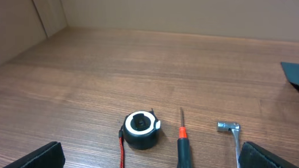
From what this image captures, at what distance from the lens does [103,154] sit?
10.74 inches

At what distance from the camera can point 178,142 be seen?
0.869ft

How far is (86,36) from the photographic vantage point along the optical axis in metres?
0.628

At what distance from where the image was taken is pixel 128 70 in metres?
0.448

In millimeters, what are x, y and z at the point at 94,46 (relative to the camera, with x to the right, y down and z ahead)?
(-165, -114, 567)

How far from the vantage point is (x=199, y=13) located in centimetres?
55.5

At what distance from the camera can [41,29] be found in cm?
62.7

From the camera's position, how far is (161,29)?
0.621m

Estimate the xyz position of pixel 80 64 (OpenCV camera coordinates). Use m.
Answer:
(-0.176, -0.050, 0.484)

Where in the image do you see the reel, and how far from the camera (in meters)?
(141, 129), 0.266 meters

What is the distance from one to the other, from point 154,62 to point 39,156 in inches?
16.12

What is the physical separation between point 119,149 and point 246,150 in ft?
0.723

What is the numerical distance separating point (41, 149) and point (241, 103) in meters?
0.337

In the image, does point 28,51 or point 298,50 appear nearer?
point 298,50

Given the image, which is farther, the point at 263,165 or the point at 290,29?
the point at 290,29

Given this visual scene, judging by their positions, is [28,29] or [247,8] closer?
[247,8]

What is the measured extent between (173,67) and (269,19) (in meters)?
0.315

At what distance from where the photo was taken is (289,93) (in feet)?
1.159
